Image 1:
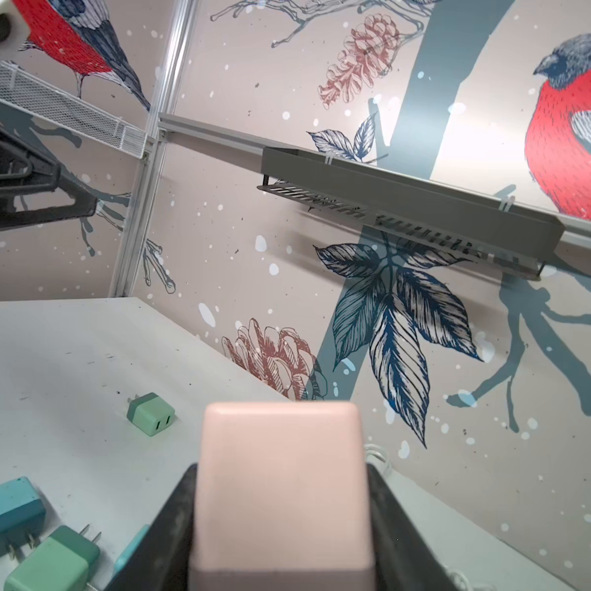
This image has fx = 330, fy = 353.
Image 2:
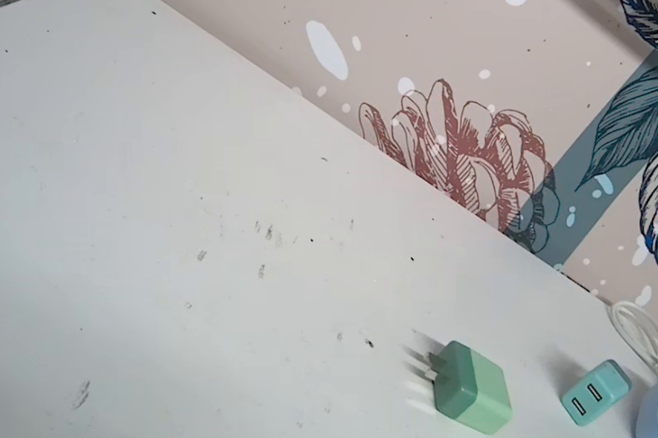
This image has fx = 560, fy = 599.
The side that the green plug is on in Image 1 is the left.
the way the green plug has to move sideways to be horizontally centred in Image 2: left.
